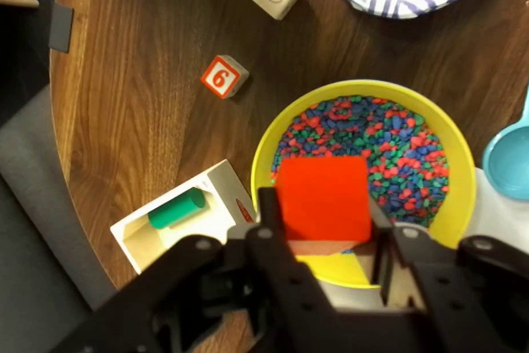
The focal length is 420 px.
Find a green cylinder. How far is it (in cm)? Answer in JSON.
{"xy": [185, 205], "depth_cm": 44.8}
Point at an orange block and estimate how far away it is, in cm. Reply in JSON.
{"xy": [320, 182], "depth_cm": 15.0}
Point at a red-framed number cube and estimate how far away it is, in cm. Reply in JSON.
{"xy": [224, 77], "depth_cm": 39.8}
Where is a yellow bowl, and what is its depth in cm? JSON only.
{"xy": [336, 269], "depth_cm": 38.2}
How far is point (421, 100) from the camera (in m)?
0.31
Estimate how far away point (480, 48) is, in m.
0.35
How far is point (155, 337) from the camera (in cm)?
9.0
